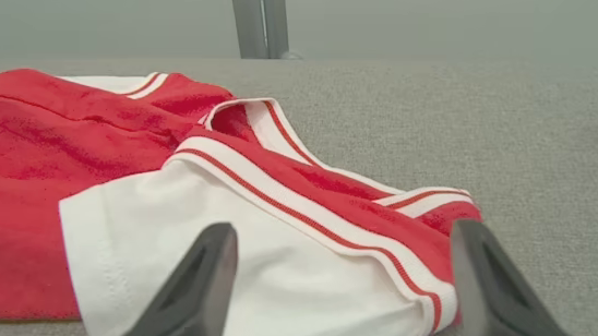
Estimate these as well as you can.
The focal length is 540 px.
From the camera, how far is the sleeve located at (258, 296)?
A) 15.7 inches B) 8.2 inches
B
Depth-wise, how much farther is pixel (552, 219) than pixel (430, 304)?
A) 5.2 inches B) 2.7 inches C) 1.4 inches
B
Which is closest to the camera between pixel (395, 188) and pixel (348, 44)?
A) pixel (348, 44) B) pixel (395, 188)
B
